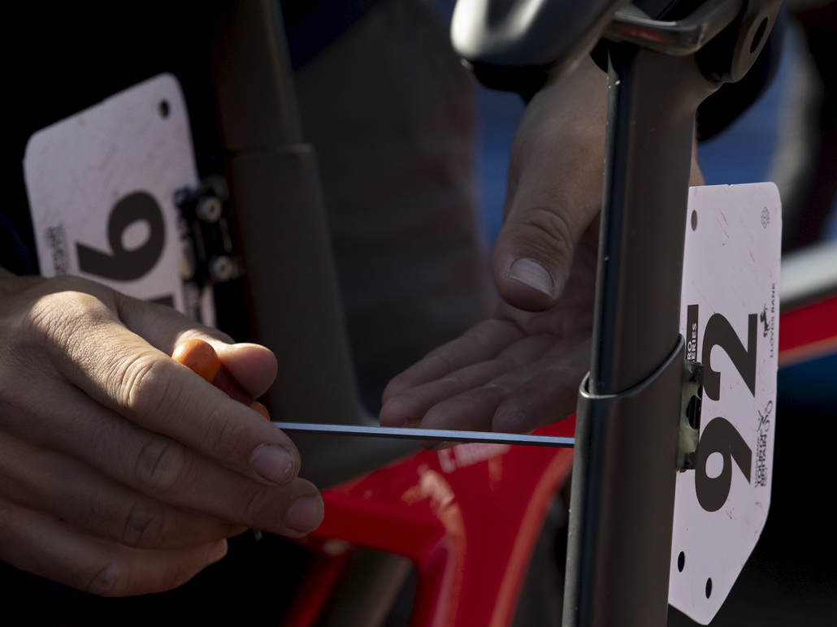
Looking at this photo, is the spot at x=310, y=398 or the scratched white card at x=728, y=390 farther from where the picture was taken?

the spot at x=310, y=398

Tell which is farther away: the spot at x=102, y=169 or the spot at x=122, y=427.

the spot at x=102, y=169

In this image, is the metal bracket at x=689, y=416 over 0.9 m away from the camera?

no

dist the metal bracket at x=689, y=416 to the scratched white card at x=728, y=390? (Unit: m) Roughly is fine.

0.06 m

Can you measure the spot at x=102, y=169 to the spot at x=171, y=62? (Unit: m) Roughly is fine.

0.07 m

